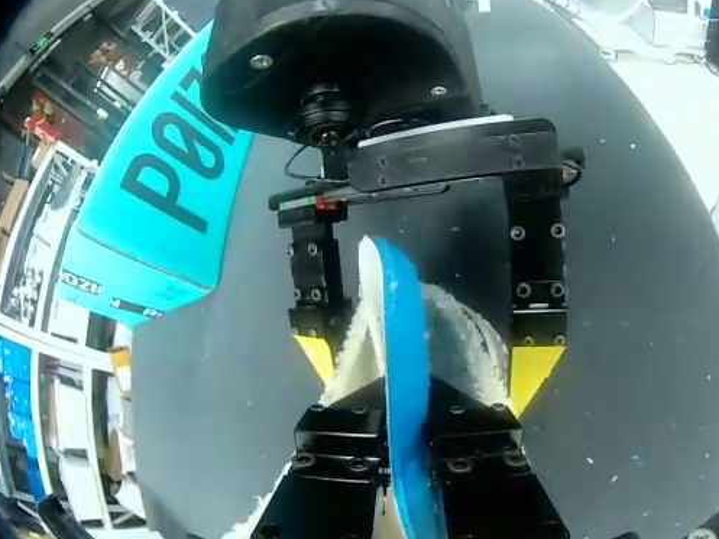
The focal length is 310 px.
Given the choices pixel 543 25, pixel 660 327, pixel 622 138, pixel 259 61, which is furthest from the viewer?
pixel 543 25

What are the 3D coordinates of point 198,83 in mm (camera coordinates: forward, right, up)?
(275, -199, 215)

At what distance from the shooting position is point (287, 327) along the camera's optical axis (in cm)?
20.5

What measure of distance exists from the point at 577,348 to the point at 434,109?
12.2cm

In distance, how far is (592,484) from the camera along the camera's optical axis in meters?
0.084

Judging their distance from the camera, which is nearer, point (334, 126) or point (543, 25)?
point (334, 126)

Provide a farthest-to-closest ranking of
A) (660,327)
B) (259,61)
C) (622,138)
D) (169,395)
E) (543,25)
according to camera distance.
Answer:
(169,395), (543,25), (622,138), (660,327), (259,61)

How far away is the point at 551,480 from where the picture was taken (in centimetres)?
9.7

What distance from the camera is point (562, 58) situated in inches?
6.62

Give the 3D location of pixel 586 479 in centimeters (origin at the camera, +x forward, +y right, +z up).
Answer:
(8.7, 10.1, -10.1)

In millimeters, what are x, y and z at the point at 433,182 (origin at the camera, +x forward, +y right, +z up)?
(99, 25, 30)

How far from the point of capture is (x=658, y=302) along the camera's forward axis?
95 mm

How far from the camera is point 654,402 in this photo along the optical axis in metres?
0.082

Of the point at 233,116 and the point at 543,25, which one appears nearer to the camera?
the point at 233,116

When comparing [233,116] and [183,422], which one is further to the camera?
[183,422]

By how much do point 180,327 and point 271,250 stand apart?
0.499ft

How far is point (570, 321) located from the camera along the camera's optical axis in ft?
0.391

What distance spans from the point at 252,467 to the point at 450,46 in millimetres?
258

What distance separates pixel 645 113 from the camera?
120 millimetres

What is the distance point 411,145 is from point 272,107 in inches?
1.91

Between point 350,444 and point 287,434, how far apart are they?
13.1 centimetres

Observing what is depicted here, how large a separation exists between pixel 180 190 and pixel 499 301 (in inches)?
11.25

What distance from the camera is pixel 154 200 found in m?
0.225
